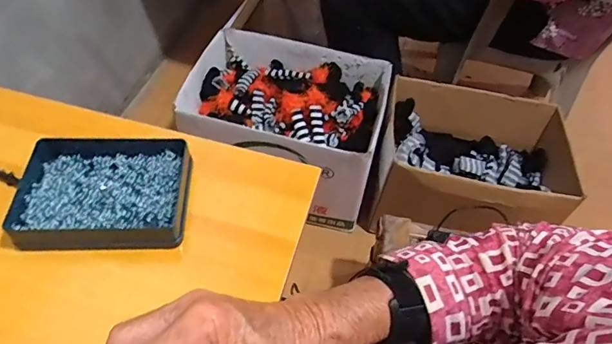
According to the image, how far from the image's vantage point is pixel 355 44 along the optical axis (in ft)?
3.151

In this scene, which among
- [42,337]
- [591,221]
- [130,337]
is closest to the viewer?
[130,337]

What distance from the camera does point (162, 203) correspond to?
0.433 meters

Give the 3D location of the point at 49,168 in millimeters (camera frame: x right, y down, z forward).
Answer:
(-253, -3, 448)

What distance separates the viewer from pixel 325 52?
97.5 cm

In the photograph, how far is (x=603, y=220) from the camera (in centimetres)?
117.8

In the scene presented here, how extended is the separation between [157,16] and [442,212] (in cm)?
123.9

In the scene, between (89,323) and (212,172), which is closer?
(89,323)

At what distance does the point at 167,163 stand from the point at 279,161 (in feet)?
0.373

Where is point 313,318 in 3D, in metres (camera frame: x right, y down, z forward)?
(0.005, 0.097, 0.299)

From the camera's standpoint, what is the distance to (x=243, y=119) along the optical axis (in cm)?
92.0

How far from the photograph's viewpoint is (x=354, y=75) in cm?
99.4

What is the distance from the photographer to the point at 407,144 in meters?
0.973

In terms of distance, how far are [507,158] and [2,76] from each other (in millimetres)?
978

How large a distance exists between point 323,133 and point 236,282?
0.526 metres

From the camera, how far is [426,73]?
1442 mm

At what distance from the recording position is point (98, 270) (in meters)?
0.399

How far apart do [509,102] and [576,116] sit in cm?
65.1

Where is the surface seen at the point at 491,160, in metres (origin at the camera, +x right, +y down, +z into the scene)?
(0.409, -0.025, 1.003)

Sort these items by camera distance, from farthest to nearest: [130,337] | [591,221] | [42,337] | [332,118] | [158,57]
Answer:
[158,57] > [591,221] > [332,118] > [42,337] > [130,337]

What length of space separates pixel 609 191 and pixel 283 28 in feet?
3.156

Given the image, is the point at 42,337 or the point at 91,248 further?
the point at 91,248

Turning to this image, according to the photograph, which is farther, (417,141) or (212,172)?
(417,141)
